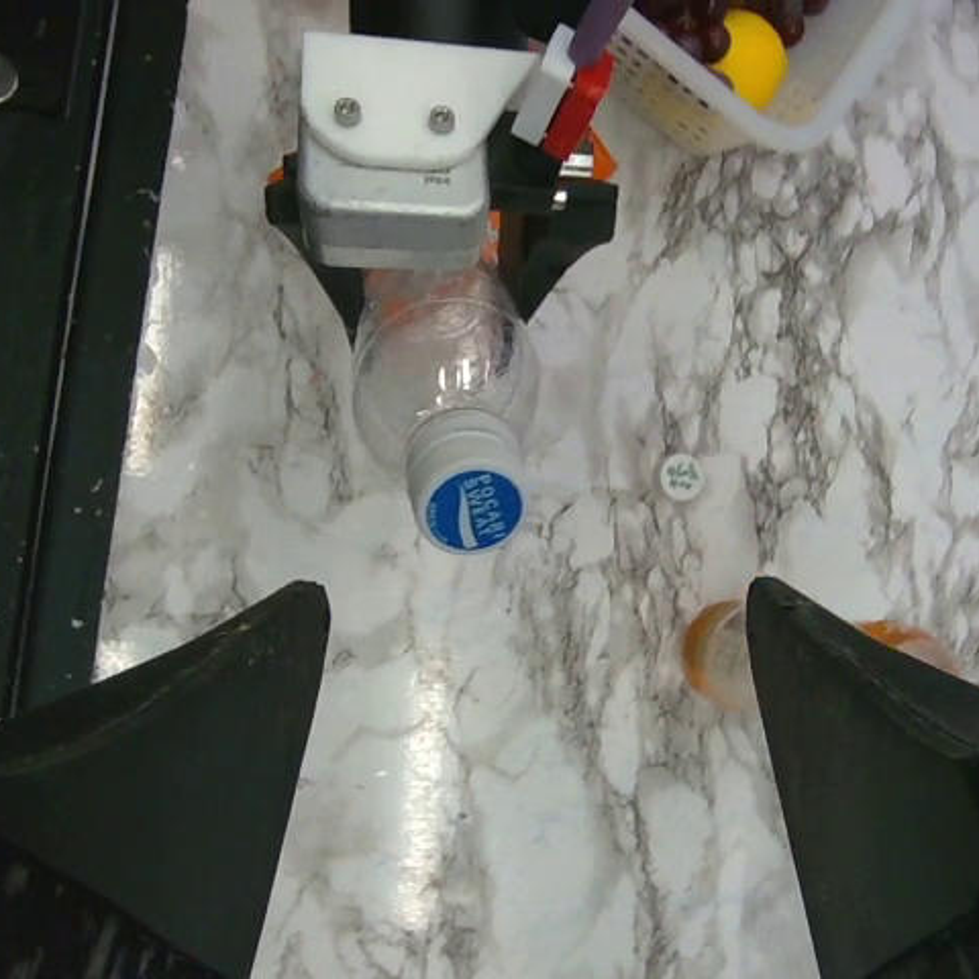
### Between the blue cap seen at (470,508) and the orange bottle seen at (723,657), which would min() with key set to pixel x return, the blue cap seen at (470,508) or the orange bottle seen at (723,657)?
(A) the orange bottle
(B) the blue cap
(B)

### If I stand where the camera is, which way do I move my hand to go from the blue cap seen at (470,508) to the orange bottle seen at (723,657), right or left?
(A) left
(B) right
(B)

### Is it correct to say that the blue cap seen at (470,508) sits nearer to the camera than the whitish cap seen at (682,476)?
(A) no
(B) yes
(B)

### If the gripper moved sideways into the whitish cap seen at (682,476), which side of the gripper, right or left, would trail behind the contact, as the camera sees it?
(A) left
(B) right
(A)

